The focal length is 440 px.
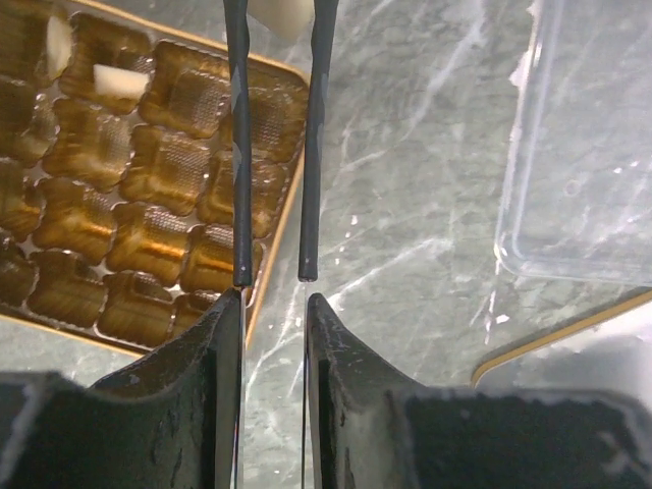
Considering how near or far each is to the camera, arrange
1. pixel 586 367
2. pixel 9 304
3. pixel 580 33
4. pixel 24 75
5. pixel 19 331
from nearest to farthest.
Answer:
1. pixel 24 75
2. pixel 9 304
3. pixel 580 33
4. pixel 19 331
5. pixel 586 367

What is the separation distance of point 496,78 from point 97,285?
27.3 centimetres

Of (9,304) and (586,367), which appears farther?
(586,367)

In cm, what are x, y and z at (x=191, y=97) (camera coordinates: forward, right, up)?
(24.7, -7.8, 8.4)

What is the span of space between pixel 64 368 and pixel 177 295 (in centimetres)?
14.1

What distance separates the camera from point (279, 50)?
26.7cm

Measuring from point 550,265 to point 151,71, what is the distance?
28.1 cm

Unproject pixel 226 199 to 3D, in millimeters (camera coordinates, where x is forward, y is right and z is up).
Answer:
(273, -63, 28)

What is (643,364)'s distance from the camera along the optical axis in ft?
1.097

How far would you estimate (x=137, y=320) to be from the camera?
0.836 ft

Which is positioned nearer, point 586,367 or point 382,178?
point 382,178

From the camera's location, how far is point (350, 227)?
0.977ft

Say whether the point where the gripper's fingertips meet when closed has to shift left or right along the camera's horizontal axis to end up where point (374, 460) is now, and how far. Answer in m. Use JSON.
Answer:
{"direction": "right", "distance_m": 0.021}

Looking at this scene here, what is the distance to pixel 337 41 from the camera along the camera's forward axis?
0.268m

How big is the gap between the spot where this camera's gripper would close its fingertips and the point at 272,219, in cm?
10.8

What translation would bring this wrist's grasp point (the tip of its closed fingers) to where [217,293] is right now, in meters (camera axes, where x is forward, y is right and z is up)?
(0.106, -0.047, -0.011)

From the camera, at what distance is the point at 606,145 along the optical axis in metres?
0.293

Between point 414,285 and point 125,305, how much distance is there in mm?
189

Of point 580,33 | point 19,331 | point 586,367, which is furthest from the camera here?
point 586,367

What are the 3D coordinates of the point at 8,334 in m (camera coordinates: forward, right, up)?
(0.304, -0.233, -0.066)

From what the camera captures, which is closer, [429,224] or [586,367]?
[429,224]

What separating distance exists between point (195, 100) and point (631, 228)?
295mm

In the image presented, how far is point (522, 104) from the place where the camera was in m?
0.284

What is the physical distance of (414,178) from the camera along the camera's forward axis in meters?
0.292

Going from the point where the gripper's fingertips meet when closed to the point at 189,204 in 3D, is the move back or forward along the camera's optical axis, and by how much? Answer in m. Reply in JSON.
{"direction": "forward", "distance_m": 0.115}

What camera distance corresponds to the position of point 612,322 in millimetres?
325
